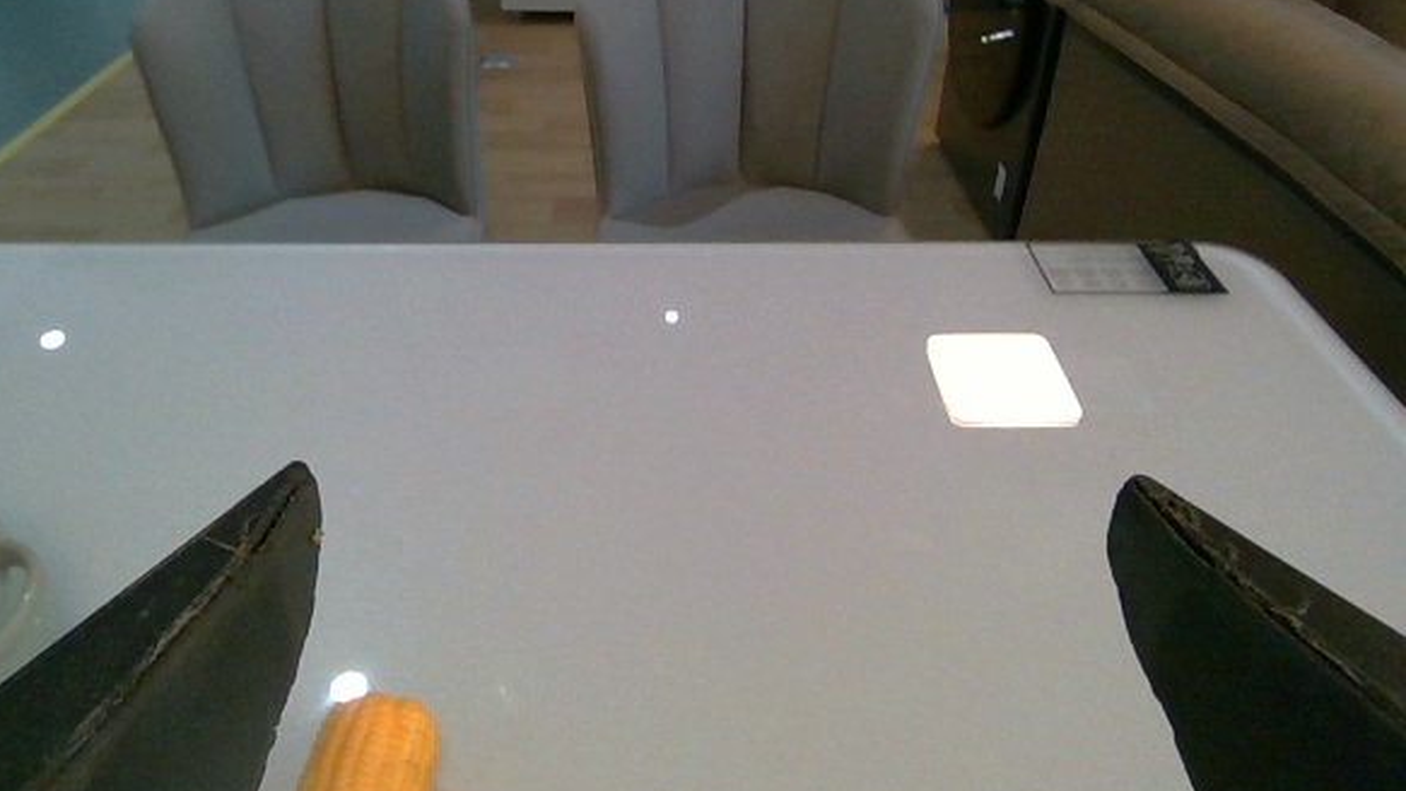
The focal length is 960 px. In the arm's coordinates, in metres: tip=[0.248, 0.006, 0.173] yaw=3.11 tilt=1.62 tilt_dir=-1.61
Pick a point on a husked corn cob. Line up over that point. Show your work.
Husked corn cob: at (362, 789)
Going straight down, the gripper lands: below the picture
Gap right in the picture ≈ -0.121 m
Gap up in the picture ≈ 0.161 m
Picture right, in the arm's axes = (cos(yaw), sin(yaw)) = (cos(3.11), sin(3.11)) = (-1.000, 0.032)
Picture up, in the arm's axes = (-sin(yaw), cos(yaw)) = (-0.032, -1.000)
Move = gap right · picture right + gap up · picture up = -0.121 · (-1.000, 0.032) + 0.161 · (-0.032, -1.000) = (0.116, -0.165) m
New position = tip + move = (0.248, 0.006) + (0.116, -0.165) = (0.364, -0.159) m
Length of the move = √(0.116² + (-0.165)²) = 0.202 m
Lined up before moving (within 0.02 m)? 0.202 ≥ 0.02, so no
